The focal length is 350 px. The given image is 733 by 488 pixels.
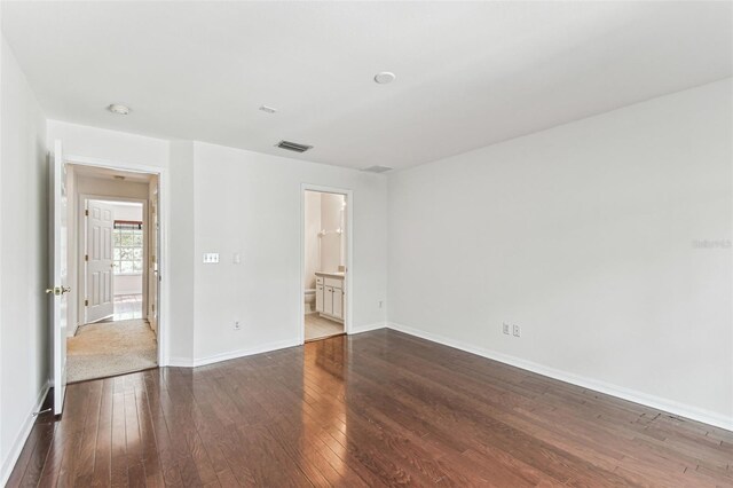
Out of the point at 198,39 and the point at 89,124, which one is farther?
the point at 89,124

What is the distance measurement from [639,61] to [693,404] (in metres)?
2.62

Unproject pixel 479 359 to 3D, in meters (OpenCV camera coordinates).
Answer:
(1.35, 1.38, 4.14)

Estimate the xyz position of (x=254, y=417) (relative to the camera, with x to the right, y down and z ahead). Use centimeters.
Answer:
(-88, 137, 274)

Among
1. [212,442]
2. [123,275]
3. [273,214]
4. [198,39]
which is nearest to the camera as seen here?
[198,39]

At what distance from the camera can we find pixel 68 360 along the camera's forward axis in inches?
159

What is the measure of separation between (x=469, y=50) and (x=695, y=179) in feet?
7.08

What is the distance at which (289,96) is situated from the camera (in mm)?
2797

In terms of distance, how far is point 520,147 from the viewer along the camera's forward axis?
3906 millimetres

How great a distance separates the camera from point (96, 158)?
3.50 meters

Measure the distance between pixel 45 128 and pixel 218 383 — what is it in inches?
113

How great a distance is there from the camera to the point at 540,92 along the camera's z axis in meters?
2.74

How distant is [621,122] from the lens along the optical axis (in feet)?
10.2

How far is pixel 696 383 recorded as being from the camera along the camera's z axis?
8.87ft

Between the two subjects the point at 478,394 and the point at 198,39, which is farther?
the point at 478,394

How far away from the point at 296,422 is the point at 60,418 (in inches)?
72.4

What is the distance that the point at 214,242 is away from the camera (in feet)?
13.4

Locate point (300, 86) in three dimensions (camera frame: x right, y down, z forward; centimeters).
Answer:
(-50, -119, 262)

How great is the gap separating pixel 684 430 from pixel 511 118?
9.33ft

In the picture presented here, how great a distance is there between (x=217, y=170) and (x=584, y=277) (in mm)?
4135

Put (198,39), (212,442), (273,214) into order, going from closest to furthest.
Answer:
(198,39)
(212,442)
(273,214)

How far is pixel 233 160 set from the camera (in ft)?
13.8

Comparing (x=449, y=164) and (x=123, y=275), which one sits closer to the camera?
(x=449, y=164)
